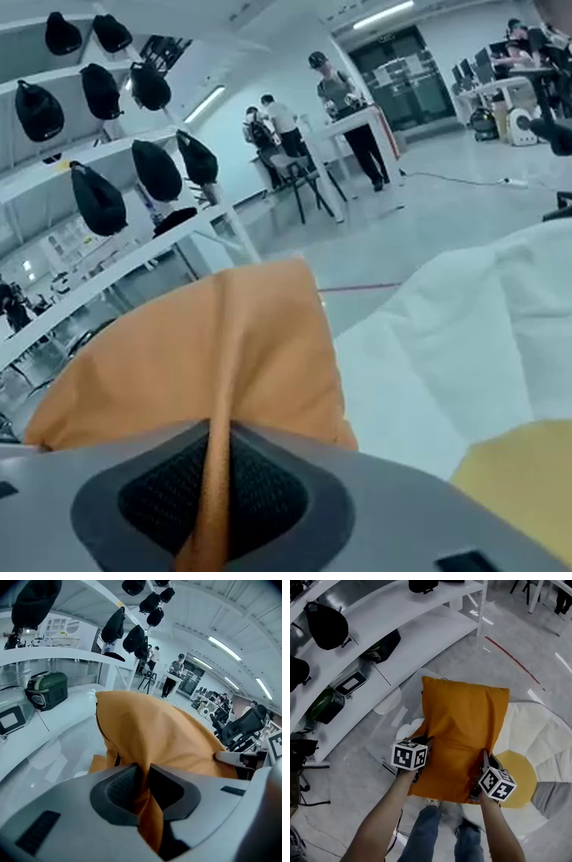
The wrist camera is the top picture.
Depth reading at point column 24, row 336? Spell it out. Thirty-six centimetres
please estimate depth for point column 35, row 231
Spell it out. Seventy centimetres
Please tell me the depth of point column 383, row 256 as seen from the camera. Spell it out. One hundred thirty centimetres
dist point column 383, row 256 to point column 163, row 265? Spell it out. Three hundred fifteen centimetres
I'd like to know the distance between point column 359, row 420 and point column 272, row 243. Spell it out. Two hundred seventeen centimetres
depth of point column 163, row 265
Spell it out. Three hundred twenty-seven centimetres
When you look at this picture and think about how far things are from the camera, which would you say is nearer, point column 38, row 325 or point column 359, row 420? Point column 359, row 420
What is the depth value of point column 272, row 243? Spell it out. Two hundred thirty-nine centimetres
